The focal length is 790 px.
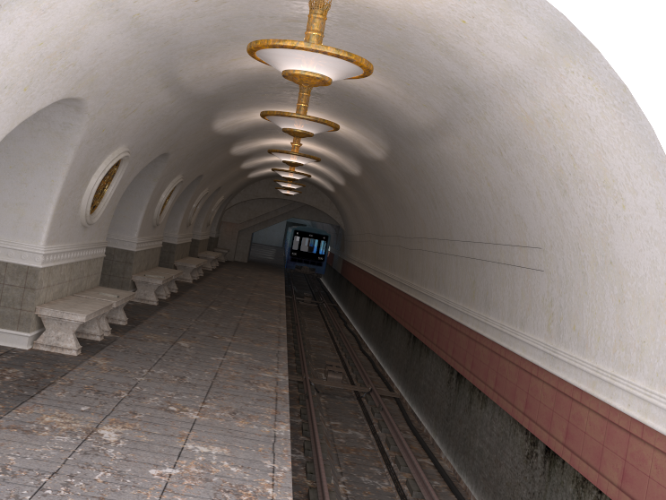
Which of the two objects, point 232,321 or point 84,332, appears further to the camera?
point 232,321

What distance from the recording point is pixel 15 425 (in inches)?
249

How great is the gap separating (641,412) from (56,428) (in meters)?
4.56

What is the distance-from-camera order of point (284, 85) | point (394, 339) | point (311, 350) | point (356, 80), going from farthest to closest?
point (311, 350), point (394, 339), point (284, 85), point (356, 80)

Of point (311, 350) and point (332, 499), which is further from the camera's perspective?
point (311, 350)

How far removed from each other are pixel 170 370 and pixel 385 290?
11.3m

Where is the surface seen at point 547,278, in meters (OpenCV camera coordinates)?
(2.20, 0.29, 8.28)

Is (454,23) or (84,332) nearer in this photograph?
(454,23)

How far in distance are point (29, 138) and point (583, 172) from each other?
5944 millimetres

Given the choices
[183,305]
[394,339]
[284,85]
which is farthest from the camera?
[394,339]

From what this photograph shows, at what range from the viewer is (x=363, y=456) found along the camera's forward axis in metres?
11.6

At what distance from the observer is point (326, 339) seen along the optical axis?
23.6 meters

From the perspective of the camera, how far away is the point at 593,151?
6.22m

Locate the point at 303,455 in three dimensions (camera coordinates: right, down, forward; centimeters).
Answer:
(-40, 273, 1066)

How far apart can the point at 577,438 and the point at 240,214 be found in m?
28.4

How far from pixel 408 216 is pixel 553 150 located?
368 inches

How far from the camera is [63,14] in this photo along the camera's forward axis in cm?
580

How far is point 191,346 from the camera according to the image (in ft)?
37.6

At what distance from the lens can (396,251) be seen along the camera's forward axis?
19.0 meters

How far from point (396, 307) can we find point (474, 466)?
310 inches

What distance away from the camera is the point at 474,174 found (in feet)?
32.4

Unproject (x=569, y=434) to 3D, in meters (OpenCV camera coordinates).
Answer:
(2.12, 1.65, 7.31)

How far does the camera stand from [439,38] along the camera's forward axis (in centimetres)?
702
